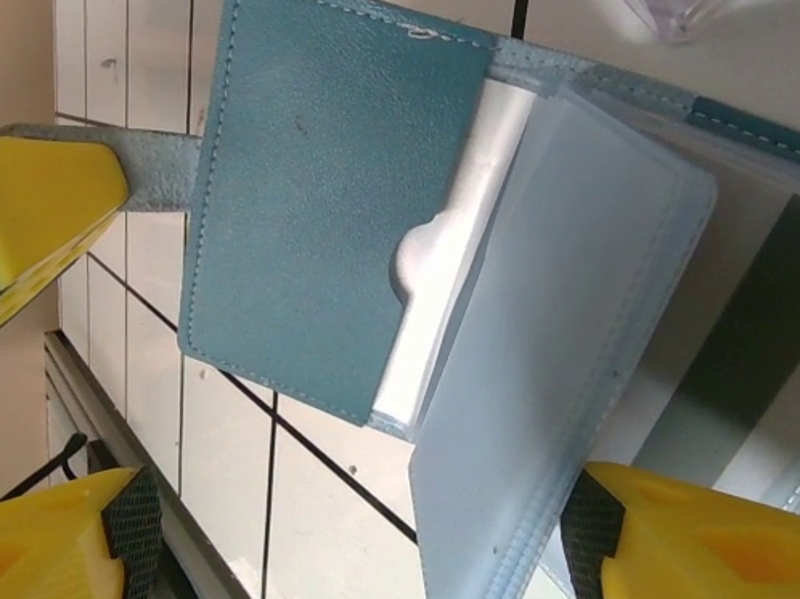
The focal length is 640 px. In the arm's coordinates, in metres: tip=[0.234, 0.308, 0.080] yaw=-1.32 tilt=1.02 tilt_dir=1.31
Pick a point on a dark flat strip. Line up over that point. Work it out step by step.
Dark flat strip: at (765, 321)
Where the gripper would land: (473, 465)
Offset right in the picture ≈ 0.028 m
Offset up in the picture ≈ 0.024 m
Picture right, in the arm's axes = (cos(yaw), sin(yaw)) = (cos(-1.32), sin(-1.32)) = (0.248, -0.969)
Picture up, in the arm's axes = (-sin(yaw), cos(yaw)) = (0.969, 0.248)
Move = offset right × picture right + offset up × picture up = 0.028 × (0.248, -0.969) + 0.024 × (0.969, 0.248) = (0.030, -0.021) m
New position = tip + move = (0.234, 0.308) + (0.030, -0.021) = (0.264, 0.287) m
Distance to move = √(0.030² + (-0.021)²) = 0.037 m
Lined up before the move (within 0.02 m)? 0.037 ≥ 0.02, so no
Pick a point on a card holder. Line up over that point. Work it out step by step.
Card holder: at (328, 241)
Where the gripper would land: (473, 465)
Offset right in the picture ≈ -0.051 m
Offset up in the picture ≈ 0.039 m
Picture right, in the arm's axes = (cos(yaw), sin(yaw)) = (cos(-1.32), sin(-1.32)) = (0.248, -0.969)
Picture up, in the arm's axes = (-sin(yaw), cos(yaw)) = (0.969, 0.248)
Move = offset right × picture right + offset up × picture up = -0.051 × (0.248, -0.969) + 0.039 × (0.969, 0.248) = (0.025, 0.059) m
New position = tip + move = (0.234, 0.308) + (0.025, 0.059) = (0.259, 0.367) m
Distance to move = √(0.025² + 0.059²) = 0.064 m
Lined up before the move (within 0.02 m)? 0.064 ≥ 0.02, so no
